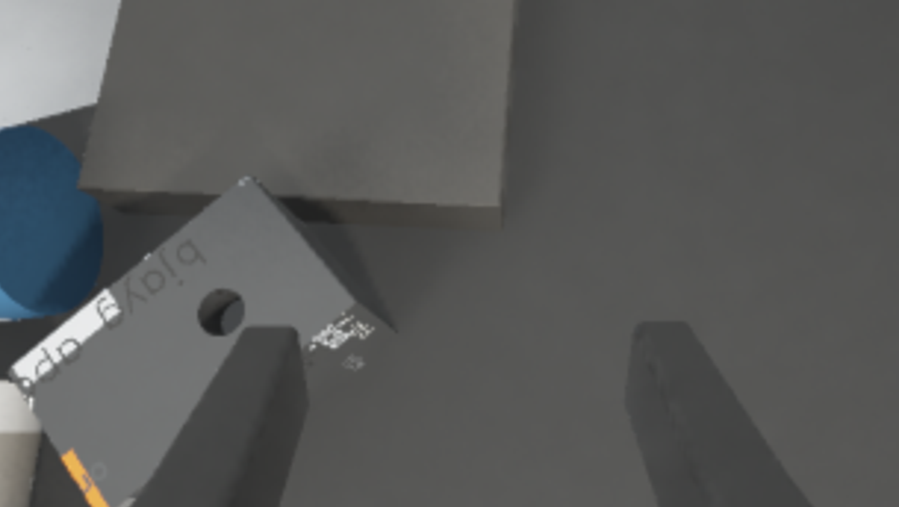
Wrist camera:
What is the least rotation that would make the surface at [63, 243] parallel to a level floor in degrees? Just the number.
90
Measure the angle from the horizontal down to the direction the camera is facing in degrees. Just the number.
73
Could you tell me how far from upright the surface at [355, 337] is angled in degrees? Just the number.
0
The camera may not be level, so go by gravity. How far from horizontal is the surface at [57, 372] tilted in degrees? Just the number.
0
